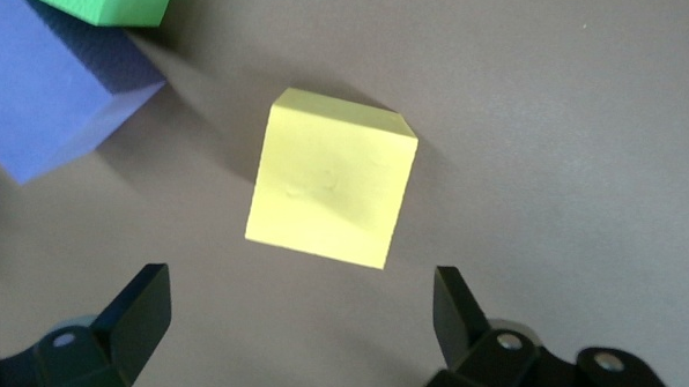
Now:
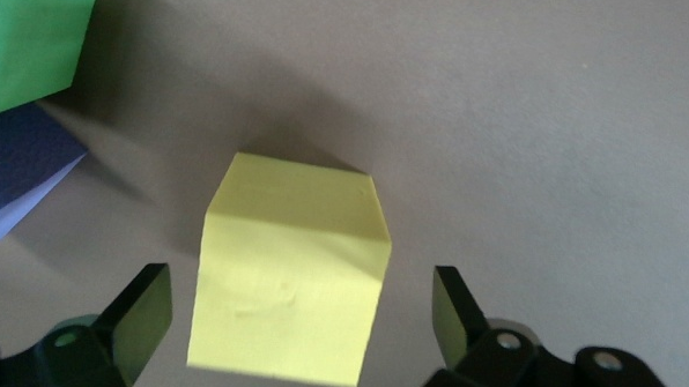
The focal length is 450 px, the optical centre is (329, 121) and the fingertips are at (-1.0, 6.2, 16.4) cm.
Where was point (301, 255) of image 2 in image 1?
[344, 146]
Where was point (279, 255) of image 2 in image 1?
[326, 145]
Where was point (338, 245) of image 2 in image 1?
[374, 139]
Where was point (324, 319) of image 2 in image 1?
[359, 202]
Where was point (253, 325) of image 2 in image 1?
[301, 204]
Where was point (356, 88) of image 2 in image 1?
[391, 38]
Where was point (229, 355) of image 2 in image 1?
[279, 231]
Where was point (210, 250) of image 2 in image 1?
[272, 137]
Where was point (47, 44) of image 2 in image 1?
out of view
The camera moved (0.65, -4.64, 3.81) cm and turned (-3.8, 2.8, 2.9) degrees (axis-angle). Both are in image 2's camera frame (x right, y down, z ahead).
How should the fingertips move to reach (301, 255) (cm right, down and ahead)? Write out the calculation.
Same point in image 1: (344, 146)
Lens distortion: small
With the camera's turn undone = (344, 146) rotated by (3.8, -2.8, -2.9) degrees = (322, 116)
Parallax in y = 116 - 255 = -139 px
Pixels from centre = 116 - 121 = -5 px
Depth = (focal length * move down - pixels from centre * move ahead) / parallax = (450 * (-4.64) - (-5) * 3.81) / (-139) = (-2088 - (-19.05)) / (-139) = -2068.95 / (-139) = 14.9 cm
Right of the camera = (x - centre x) * depth / focal length = (301 - 329) * 14.9 / 450 = -0.9 cm
Down from the camera = (y - centre y) * depth / focal length = (255 - 121) * 14.9 / 450 = 4.4 cm
Offset = (right, down, depth) - fingertips = (-0.9, 4.4, 14.9) - (-1.0, 6.2, 16.4) = (0.1, -1.8, -1.5) cm
If I closed now, would that point be between the fingertips? no
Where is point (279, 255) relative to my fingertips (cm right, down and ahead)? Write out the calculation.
Same point in image 1: (326, 145)
Lens distortion: small
With the camera's turn undone = (326, 145) rotated by (3.8, -2.8, -2.9) degrees = (304, 116)
Parallax in y = 116 - 255 = -139 px
Pixels from centre = 116 - 121 = -5 px
Depth = (focal length * move down - pixels from centre * move ahead) / parallax = (450 * (-4.64) - (-5) * 3.81) / (-139) = (-2088 - (-19.05)) / (-139) = -2068.95 / (-139) = 14.9 cm
Right of the camera = (x - centre x) * depth / focal length = (279 - 329) * 14.9 / 450 = -1.7 cm
Down from the camera = (y - centre y) * depth / focal length = (255 - 121) * 14.9 / 450 = 4.4 cm
Offset = (right, down, depth) - fingertips = (-1.7, 4.4, 14.9) - (-1.0, 6.2, 16.4) = (-0.7, -1.8, -1.5) cm
If I closed now, would that point be between the fingertips? no
